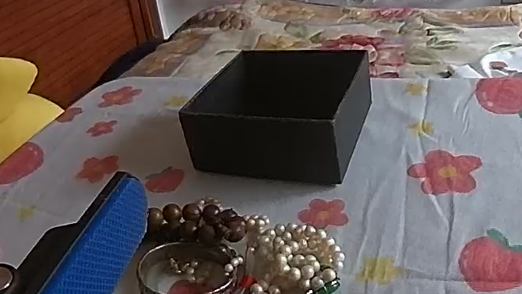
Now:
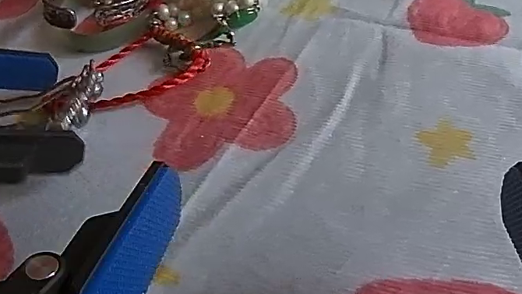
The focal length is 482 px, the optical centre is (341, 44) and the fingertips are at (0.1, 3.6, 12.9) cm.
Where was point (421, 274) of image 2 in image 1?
out of view
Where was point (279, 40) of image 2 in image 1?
out of view
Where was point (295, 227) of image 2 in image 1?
out of view
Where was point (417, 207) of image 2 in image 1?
out of view
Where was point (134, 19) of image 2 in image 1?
out of view
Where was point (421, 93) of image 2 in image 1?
out of view
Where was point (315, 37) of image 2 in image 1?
out of view
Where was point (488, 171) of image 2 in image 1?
out of view
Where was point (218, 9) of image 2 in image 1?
[307, 285]
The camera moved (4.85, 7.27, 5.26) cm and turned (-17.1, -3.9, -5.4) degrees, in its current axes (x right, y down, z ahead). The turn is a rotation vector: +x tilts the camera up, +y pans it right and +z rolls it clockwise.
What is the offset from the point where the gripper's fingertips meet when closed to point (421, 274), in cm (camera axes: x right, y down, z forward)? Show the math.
In image 1: out of view, so can't triangulate
Depth ≈ 12.7 cm
Right of the camera ≈ 2.3 cm
Down from the camera ≈ 6.7 cm
Offset = (right, down, depth) - fingertips = (2.3, 6.7, 12.7) - (0.1, 3.6, 12.9) = (2.2, 3.1, -0.2) cm
Between the fingers? no
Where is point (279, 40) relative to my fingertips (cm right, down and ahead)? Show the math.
In image 1: out of view, so can't triangulate
Depth ≈ 21.8 cm
Right of the camera = (x - centre x) * depth / focal length = (279 - 341) * 21.8 / 482 = -2.8 cm
Down from the camera = (y - centre y) * depth / focal length = (40 - 44) * 21.8 / 482 = -0.2 cm
Offset = (right, down, depth) - fingertips = (-2.8, -0.2, 21.8) - (0.1, 3.6, 12.9) = (-2.9, -3.8, 8.9) cm
Between the fingers? no
